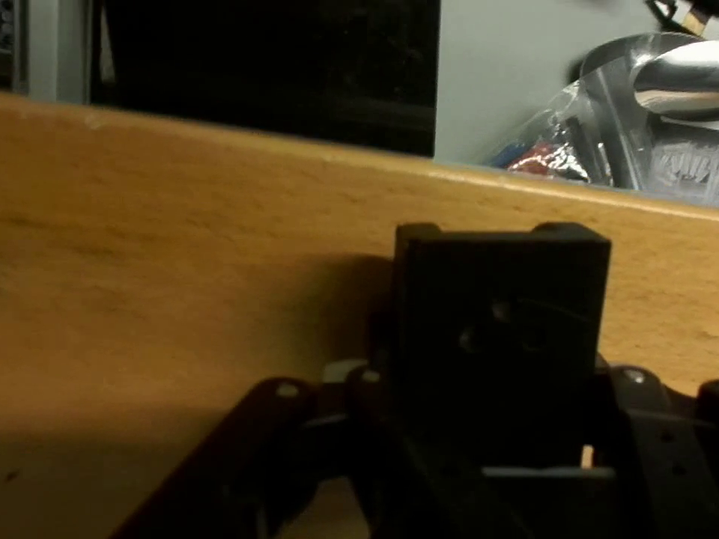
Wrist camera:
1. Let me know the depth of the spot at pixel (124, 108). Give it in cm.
25.4 cm.
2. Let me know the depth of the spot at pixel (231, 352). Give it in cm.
17.0 cm.
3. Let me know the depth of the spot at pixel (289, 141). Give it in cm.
15.9 cm.
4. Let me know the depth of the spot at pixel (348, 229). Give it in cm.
16.3 cm.
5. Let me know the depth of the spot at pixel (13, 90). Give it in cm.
24.5 cm.
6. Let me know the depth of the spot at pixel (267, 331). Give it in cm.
16.9 cm.
